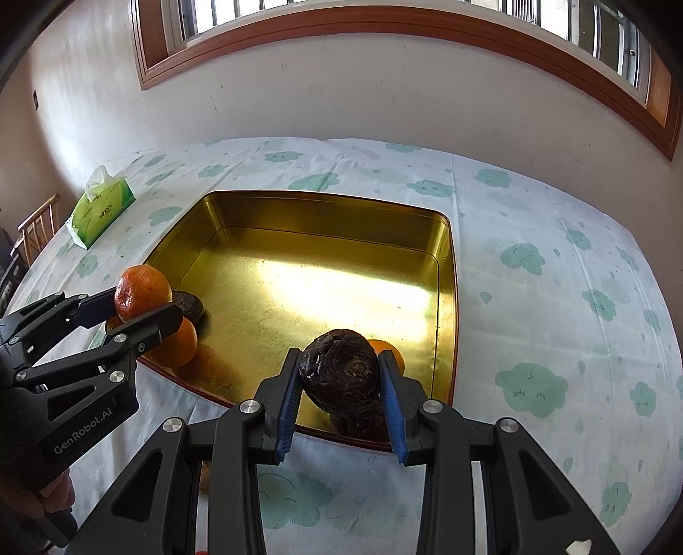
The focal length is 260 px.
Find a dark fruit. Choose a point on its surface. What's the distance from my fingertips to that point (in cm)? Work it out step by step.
Where the fingertips would meet: at (342, 362), depth: about 12.9 cm
Dark fruit: at (337, 366), depth: about 10.3 cm
Forward = object depth - fingertip depth = 10.3 - 12.9 = -2.6 cm
Right of the fingertips: about -0.2 cm
Down from the fingertips: about -0.6 cm
Total distance = sqrt(forward^2 + right^2 + down^2) = sqrt((-2.6)^2 + (-0.2)^2 + (-0.6)^2) = 2.7 cm
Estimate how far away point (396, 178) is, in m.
0.329
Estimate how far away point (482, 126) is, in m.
0.396
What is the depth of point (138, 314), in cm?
11.7
